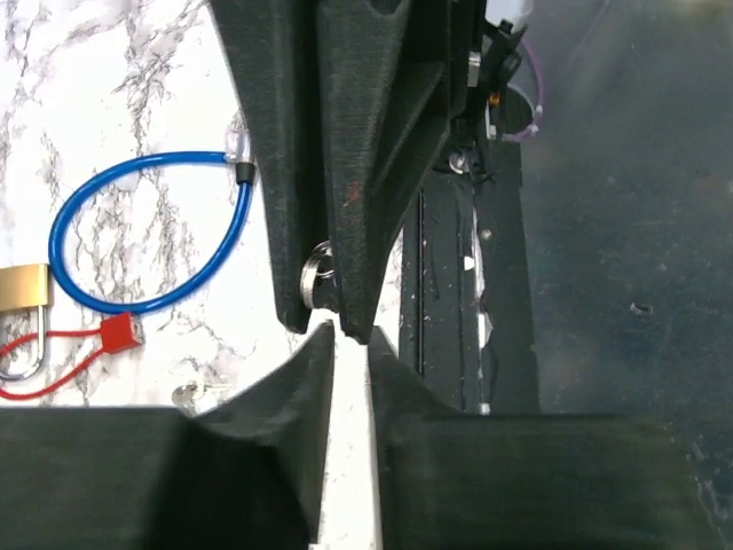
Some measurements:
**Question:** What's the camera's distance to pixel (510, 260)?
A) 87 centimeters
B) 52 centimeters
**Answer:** B) 52 centimeters

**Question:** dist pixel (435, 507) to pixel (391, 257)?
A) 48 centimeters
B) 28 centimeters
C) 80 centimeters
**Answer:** A) 48 centimeters

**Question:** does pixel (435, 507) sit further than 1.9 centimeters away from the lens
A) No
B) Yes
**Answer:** B) Yes

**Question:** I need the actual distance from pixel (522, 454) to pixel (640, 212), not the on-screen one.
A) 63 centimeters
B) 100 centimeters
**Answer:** A) 63 centimeters

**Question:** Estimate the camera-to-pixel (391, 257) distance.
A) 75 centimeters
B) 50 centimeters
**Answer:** B) 50 centimeters

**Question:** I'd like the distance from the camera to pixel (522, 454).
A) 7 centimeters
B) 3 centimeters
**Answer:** B) 3 centimeters

